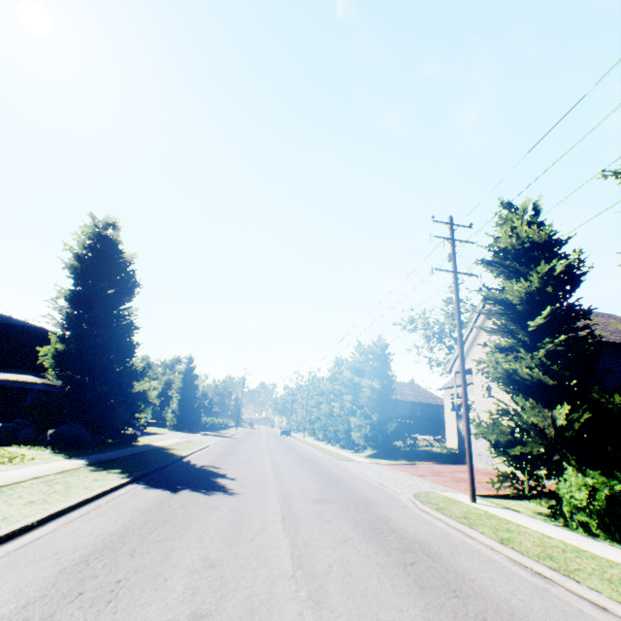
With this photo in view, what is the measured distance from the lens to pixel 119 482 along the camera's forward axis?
28.3 ft

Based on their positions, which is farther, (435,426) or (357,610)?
(435,426)

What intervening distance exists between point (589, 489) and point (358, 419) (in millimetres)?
20103

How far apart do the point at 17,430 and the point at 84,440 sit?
3.38 metres

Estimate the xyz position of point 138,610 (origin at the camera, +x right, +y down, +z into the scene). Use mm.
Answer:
(-1868, 3257, 3367)

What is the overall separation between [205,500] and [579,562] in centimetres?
815

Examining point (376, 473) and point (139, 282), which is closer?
point (376, 473)

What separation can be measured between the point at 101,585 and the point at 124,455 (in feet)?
39.1

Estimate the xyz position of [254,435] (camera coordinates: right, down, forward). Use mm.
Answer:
(-8827, 19727, 49125)

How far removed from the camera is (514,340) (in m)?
12.4

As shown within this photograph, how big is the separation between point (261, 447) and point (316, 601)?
2389 centimetres

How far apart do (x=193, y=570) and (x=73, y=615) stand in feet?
4.94

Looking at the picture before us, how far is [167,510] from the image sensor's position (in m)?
6.92

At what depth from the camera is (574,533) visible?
7996mm

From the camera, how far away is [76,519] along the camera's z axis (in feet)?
19.4

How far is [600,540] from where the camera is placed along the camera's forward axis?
750 cm

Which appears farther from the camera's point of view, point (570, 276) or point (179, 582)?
point (570, 276)

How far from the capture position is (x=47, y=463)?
10.4 metres

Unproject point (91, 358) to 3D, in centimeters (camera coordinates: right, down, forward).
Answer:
(-1310, 288, 1859)

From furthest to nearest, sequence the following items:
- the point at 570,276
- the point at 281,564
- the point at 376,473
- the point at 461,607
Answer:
the point at 376,473 → the point at 570,276 → the point at 281,564 → the point at 461,607

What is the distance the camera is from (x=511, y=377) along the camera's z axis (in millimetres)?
10797

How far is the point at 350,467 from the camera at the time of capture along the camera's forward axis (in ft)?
59.9

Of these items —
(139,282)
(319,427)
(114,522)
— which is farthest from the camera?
(319,427)
